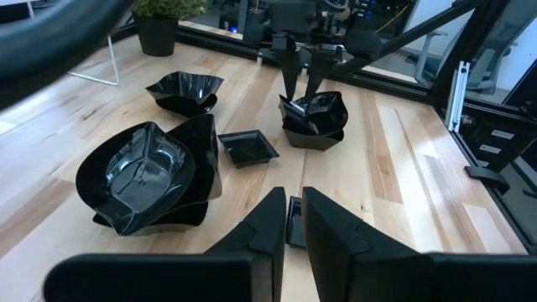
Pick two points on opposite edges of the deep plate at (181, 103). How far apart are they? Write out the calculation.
True span ≈ 9.7 cm
Edges: (146, 90), (216, 98)
Span in the image = √((216 - 146)² + (98 - 90)²) = 70 px
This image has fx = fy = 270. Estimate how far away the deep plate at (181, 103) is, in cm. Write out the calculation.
Distance from the camera = focal length × true span / span in the image = 270 × 9.7 / 70 = 37.4 cm
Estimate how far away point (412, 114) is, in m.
0.570
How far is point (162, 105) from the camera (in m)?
0.379
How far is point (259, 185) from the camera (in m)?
0.323
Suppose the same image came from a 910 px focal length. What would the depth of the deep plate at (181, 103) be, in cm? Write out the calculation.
Distance from the camera = focal length × true span / span in the image = 910 × 9.7 / 70 = 126.1 cm
